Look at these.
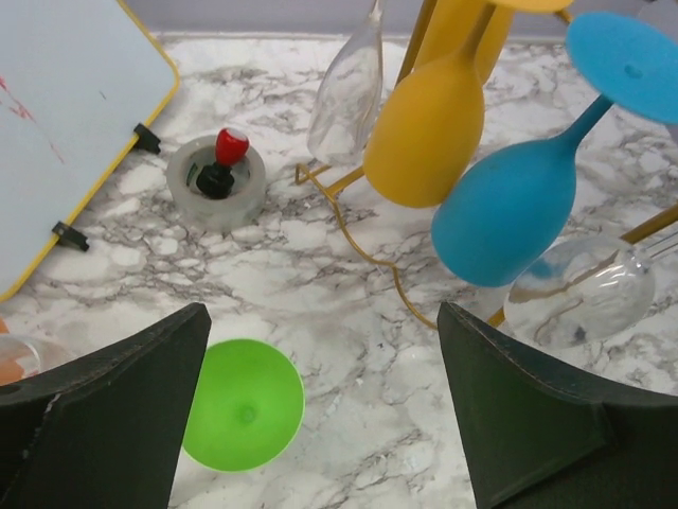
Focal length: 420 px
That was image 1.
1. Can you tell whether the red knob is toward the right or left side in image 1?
Left.
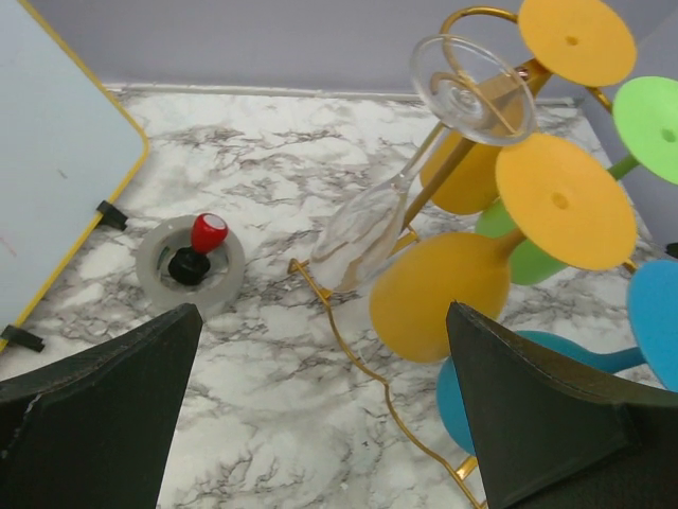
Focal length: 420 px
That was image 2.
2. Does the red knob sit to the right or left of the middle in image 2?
Left.
